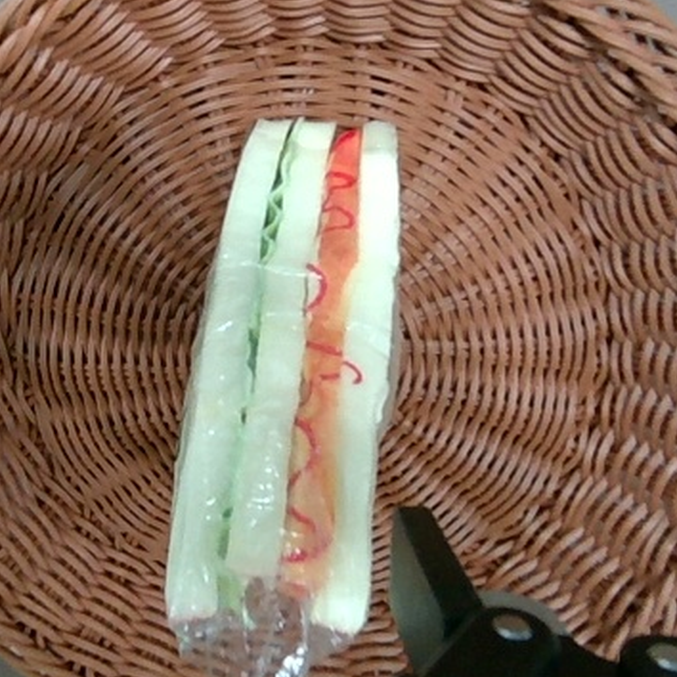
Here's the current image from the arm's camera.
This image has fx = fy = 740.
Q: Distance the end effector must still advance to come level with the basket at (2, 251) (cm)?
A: 11.3 cm
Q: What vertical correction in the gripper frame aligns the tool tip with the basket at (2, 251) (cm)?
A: up by 4.5 cm
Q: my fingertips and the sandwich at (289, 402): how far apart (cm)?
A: 4.0 cm
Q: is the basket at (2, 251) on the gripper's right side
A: no
